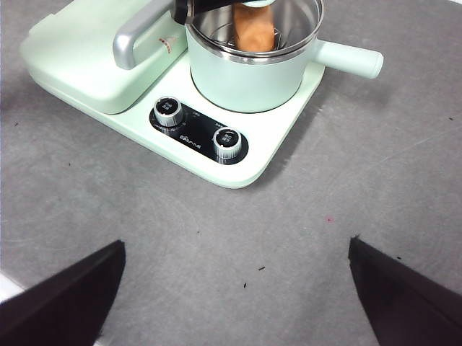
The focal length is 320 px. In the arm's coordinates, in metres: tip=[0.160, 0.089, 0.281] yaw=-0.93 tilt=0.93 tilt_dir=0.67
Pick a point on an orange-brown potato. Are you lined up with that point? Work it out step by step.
Orange-brown potato: pixel (254, 24)
Spot straight below the gripper: (242, 330)
Gap right in the image ≈ 0.014 m
Gap up in the image ≈ 0.303 m
Image right, in the arm's axes = (cos(yaw), sin(yaw)) = (cos(-0.93), sin(-0.93)) = (0.598, -0.802)
Image up, in the arm's axes = (-sin(yaw), cos(yaw)) = (0.802, 0.598)
Move = gap right × image right + gap up × image up = 0.014 × (0.598, -0.802) + 0.303 × (0.802, 0.598) = (0.251, 0.170) m
Target = tip + move = (0.160, 0.089) + (0.251, 0.170) = (0.411, 0.259) m
Length of the move = √(0.251² + 0.170²) = 0.303 m
Lined up (within 0.02 m)? 0.303 ≥ 0.02, so no
